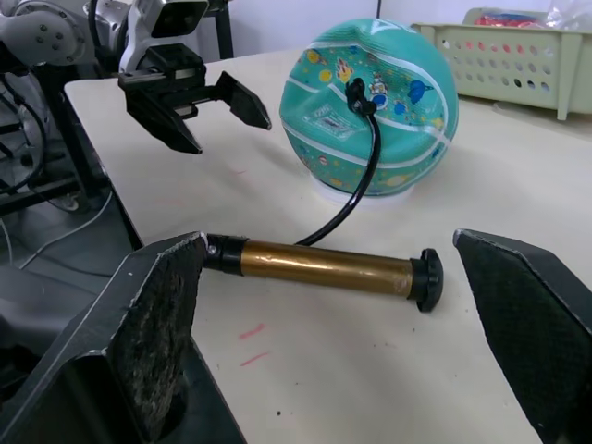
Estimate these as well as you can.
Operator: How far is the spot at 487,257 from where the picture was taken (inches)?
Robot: It's about 3.4 inches away.
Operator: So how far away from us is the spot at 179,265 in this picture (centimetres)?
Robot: 8.3 centimetres.
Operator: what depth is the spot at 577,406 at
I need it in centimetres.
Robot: Close to 6.0 centimetres.
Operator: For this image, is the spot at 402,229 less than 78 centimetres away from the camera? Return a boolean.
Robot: True
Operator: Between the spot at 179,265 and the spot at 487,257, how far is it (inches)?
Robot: Straight line: 2.8 inches.
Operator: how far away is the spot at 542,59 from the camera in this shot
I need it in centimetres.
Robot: Close to 49.8 centimetres.
